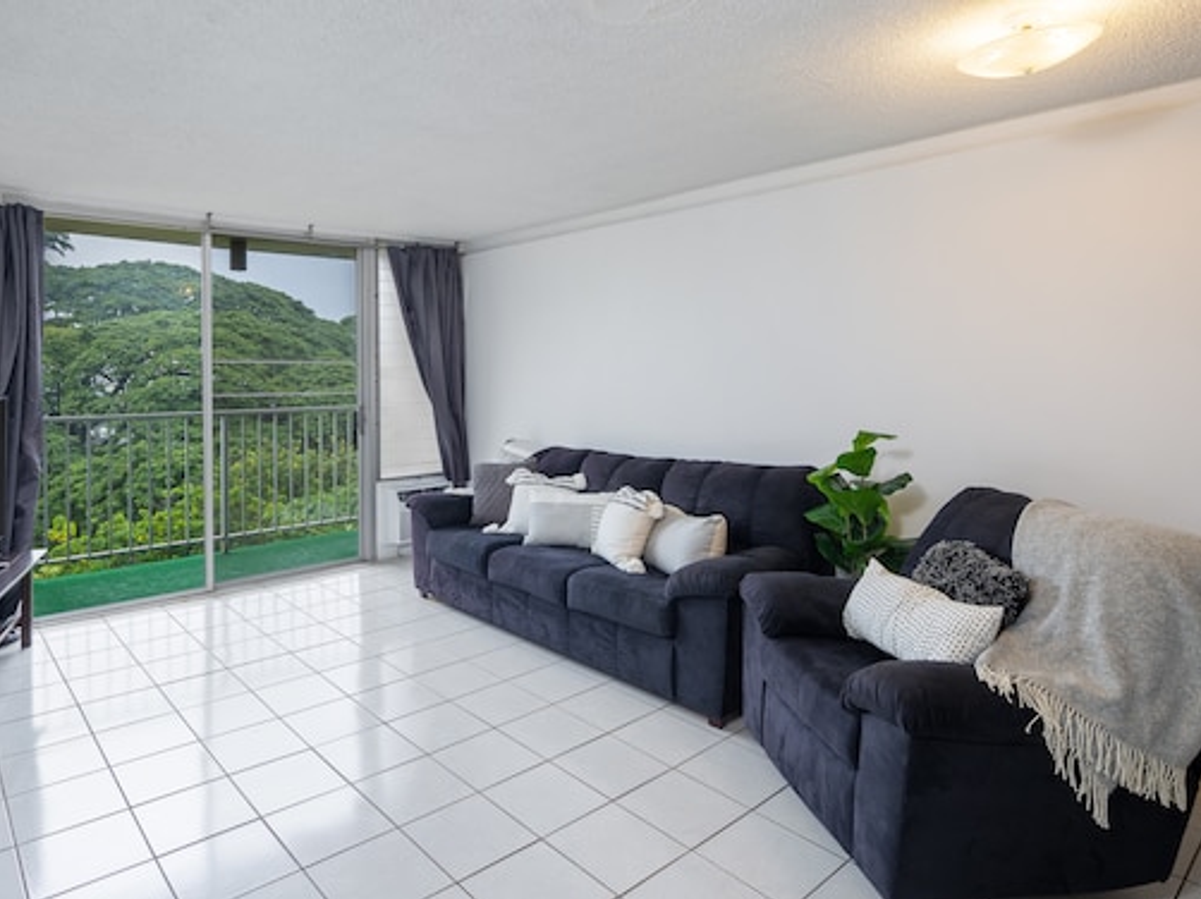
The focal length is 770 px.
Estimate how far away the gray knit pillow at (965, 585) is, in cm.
234.2
